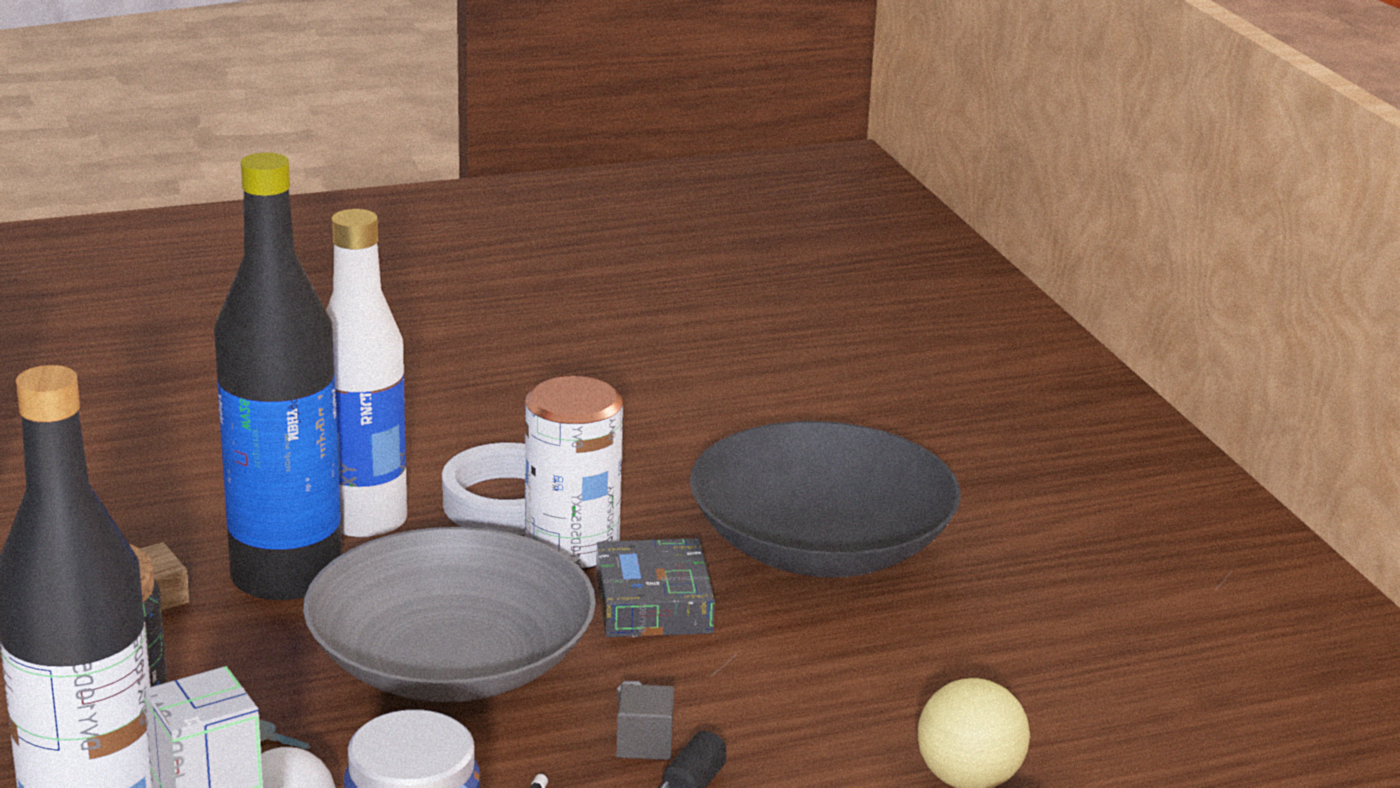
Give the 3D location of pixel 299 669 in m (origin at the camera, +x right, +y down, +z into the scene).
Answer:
(-0.257, 0.177, 1.496)

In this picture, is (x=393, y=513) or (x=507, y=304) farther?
(x=507, y=304)

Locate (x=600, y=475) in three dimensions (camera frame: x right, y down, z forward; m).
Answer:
(-0.068, 0.055, 1.583)

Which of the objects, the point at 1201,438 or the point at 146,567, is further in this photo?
the point at 1201,438

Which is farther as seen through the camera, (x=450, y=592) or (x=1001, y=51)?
(x=1001, y=51)

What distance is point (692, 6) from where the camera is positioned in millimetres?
2689

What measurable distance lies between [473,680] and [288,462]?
0.701ft

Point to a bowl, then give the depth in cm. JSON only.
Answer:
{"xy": [824, 496], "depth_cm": 170.7}

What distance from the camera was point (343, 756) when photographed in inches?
55.73

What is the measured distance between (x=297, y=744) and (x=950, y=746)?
0.395 metres

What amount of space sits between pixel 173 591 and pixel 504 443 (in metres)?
0.286

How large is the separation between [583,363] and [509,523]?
0.281 m

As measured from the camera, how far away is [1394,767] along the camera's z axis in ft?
4.738

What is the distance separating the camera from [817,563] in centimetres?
156.5

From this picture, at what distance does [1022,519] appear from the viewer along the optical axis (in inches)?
66.97

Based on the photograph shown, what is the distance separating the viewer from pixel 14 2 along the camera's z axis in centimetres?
443.2

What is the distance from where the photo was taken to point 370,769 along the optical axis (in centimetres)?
119.6

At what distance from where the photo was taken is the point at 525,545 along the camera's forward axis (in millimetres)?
1564
